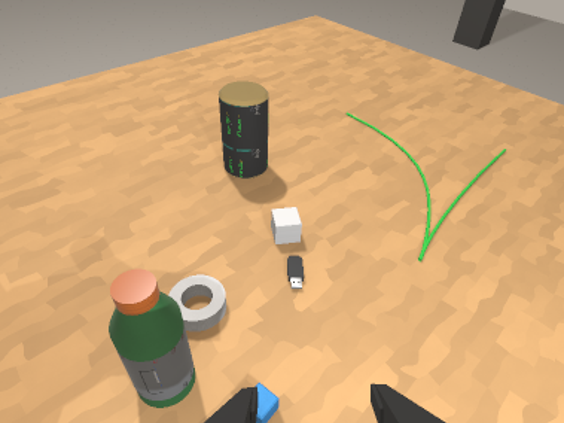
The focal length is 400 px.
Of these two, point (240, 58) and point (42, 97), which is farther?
point (240, 58)

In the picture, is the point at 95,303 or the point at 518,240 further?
the point at 518,240

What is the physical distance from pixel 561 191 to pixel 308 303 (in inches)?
17.79

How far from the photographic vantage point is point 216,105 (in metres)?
0.76

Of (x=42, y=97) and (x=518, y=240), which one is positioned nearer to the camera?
(x=518, y=240)

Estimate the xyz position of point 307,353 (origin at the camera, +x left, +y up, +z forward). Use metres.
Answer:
(-0.025, -0.140, 0.390)

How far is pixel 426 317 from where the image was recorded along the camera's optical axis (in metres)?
0.42

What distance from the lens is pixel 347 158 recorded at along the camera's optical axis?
25.48 inches

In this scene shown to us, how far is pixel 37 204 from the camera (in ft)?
1.77

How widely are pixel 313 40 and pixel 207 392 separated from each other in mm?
913

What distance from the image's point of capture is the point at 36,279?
44.8cm

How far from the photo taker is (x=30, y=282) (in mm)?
445

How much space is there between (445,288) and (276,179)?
27.9cm

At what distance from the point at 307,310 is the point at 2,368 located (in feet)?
0.95

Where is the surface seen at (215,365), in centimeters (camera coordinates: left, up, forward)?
(6.3, -14.6, 37.8)

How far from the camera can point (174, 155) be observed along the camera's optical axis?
0.64 meters

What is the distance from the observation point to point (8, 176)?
0.58m
